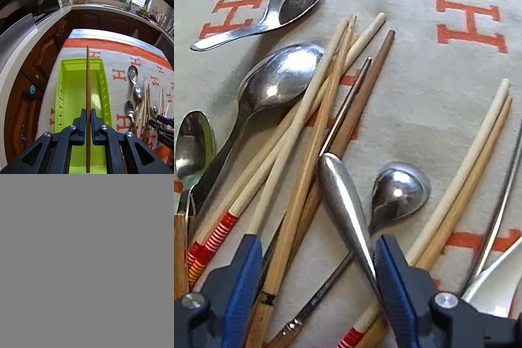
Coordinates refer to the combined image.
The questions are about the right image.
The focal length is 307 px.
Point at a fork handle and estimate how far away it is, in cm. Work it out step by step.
Position in the image: (346, 203)
Endpoints: (323, 153), (375, 290)
Apparent size = √((375 - 323)² + (290 - 153)²) = 147 px
Physical size ≈ 6.9 cm
Depth = focal length × physical size / apparent size = 307 × 6.9 / 147 = 14.4 cm
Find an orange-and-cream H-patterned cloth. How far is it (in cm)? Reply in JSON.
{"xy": [467, 17], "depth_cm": 16.8}
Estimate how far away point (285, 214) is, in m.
0.147
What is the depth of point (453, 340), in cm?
6.0
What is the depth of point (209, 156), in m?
0.165
